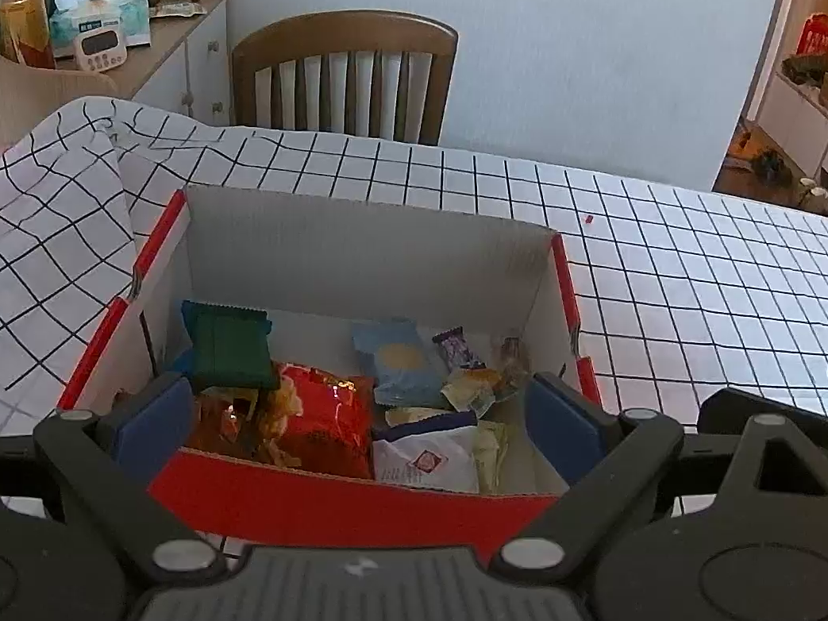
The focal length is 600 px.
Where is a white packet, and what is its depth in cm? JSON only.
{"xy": [420, 460], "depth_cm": 32.7}
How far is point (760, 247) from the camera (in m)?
0.607
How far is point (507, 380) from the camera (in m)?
0.398
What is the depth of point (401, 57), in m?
1.119
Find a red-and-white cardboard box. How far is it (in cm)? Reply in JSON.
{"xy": [323, 263], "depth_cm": 44.9}
